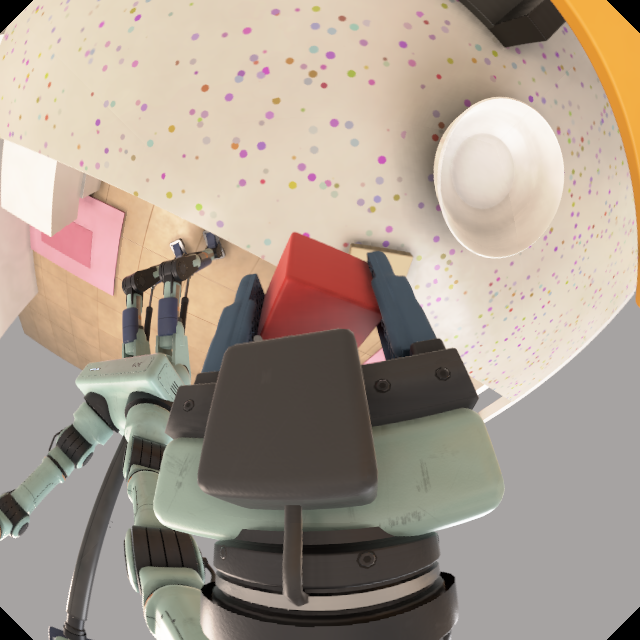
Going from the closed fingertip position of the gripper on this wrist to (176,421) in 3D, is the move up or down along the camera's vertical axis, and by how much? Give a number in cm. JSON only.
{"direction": "down", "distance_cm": 5.6}

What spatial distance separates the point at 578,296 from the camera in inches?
13.32

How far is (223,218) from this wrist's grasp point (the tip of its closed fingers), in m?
0.16

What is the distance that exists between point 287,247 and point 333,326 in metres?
0.05

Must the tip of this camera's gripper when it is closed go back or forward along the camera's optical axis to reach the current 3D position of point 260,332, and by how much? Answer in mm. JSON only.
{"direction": "back", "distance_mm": 36}

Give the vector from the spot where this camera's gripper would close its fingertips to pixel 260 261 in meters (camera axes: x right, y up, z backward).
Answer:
(-0.288, 0.262, -1.065)

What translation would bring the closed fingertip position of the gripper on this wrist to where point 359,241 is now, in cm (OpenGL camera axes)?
(4.7, 6.4, -12.2)

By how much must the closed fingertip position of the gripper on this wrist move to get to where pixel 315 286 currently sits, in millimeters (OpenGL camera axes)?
(1, -10, 54)

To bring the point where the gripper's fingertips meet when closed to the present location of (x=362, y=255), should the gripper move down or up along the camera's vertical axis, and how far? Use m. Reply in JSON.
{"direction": "up", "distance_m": 0.048}

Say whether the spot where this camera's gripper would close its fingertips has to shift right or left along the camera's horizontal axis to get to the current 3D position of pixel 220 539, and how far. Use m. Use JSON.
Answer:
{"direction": "left", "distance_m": 0.022}

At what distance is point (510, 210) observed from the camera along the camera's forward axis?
0.23 metres

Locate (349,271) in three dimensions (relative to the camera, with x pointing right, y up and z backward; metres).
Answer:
(0.015, 0.024, -0.126)

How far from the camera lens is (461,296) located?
334 millimetres

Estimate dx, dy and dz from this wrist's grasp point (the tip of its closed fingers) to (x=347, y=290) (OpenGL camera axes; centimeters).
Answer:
(1.5, -1.1, 4.5)

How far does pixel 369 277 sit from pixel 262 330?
0.06 m

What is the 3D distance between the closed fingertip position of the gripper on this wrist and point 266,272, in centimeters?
116.0

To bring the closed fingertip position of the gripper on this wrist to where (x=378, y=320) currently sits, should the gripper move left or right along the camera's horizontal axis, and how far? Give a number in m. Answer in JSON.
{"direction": "right", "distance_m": 0.029}

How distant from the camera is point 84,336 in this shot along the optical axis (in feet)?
4.96

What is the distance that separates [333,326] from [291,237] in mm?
51

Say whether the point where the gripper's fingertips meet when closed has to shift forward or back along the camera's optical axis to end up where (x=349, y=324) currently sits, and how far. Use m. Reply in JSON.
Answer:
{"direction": "back", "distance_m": 0.041}
